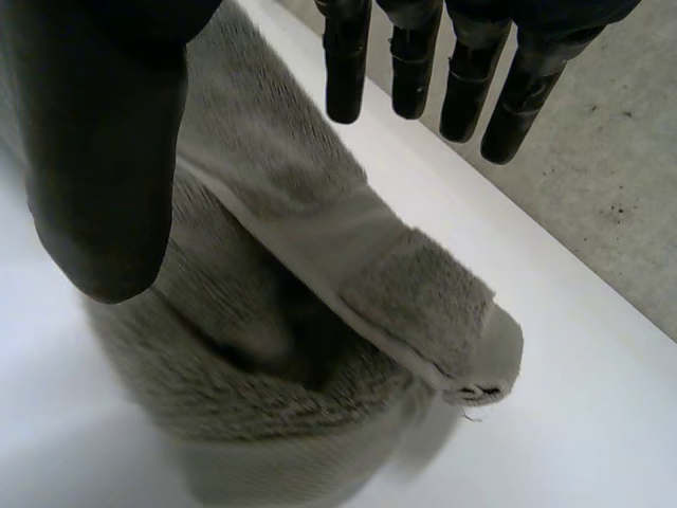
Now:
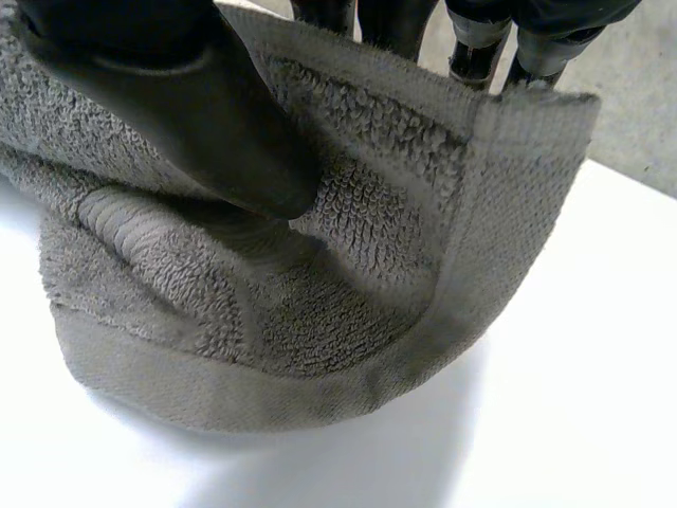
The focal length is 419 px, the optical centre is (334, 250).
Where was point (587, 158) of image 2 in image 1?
[651, 322]
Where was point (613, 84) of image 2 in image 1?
out of view
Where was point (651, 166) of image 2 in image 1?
out of view
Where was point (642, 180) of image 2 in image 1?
out of view
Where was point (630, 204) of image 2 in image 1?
out of view
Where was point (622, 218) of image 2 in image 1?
out of view
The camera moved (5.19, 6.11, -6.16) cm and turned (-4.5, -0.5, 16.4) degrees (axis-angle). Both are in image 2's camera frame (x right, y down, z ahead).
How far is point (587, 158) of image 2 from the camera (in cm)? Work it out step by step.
Match in image 1: (651, 322)
Lens distortion: small
Corrected for the turn = (651, 322) rotated by (4.5, 0.5, -16.4) degrees = (659, 196)
Shift in x = 659 − 587 = 72 px
Pixels from centre = 659 − 334 = 325 px
Depth = (focal length × move right − pixels from centre × move ahead) ÷ shift = (419 × 5.19 − 325 × (-6.16)) ÷ 72 = (2174.61 − (-2002)) ÷ 72 = 4176.61 ÷ 72 = 58.0 cm
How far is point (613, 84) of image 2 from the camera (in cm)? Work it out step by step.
Match in image 1: out of view, so can't triangulate
Depth by eye ≈ 52.8 cm
